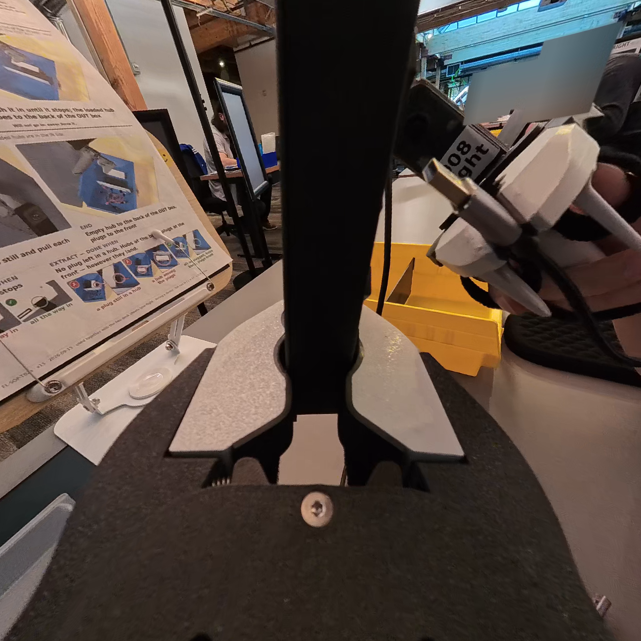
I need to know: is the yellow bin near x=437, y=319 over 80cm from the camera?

No.

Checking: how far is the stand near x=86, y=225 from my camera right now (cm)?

28.7cm.

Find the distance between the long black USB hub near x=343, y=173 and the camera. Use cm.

5.3cm.

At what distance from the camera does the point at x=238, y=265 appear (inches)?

107.9in.

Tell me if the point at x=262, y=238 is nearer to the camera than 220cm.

Yes.

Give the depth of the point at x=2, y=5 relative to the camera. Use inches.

11.6in.

